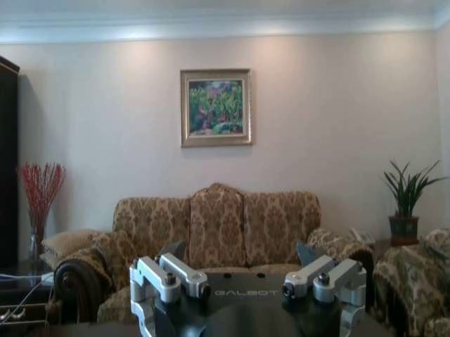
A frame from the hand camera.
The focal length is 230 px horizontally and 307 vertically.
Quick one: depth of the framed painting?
approx. 8.7 ft
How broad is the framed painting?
approx. 2.7 ft
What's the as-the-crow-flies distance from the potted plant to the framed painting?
approx. 7.3 ft
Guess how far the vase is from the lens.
approx. 7.6 ft
